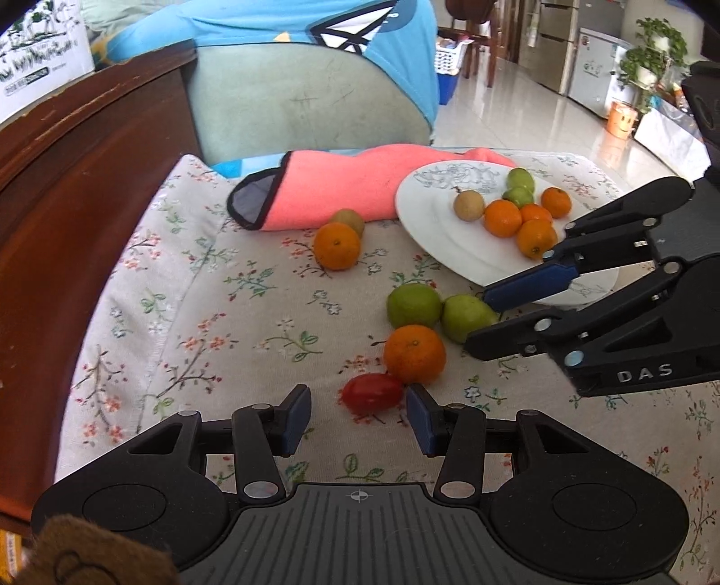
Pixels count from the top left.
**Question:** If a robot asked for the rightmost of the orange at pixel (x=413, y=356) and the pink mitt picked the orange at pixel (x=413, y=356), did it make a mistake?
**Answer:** no

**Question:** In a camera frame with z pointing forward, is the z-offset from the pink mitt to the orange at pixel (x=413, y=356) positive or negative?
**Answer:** negative

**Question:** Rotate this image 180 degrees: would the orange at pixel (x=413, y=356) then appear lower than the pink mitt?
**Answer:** no

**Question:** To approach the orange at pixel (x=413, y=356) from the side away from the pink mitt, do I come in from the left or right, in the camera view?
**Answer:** right

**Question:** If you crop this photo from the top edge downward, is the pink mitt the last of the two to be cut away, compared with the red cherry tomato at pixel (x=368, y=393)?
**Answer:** no

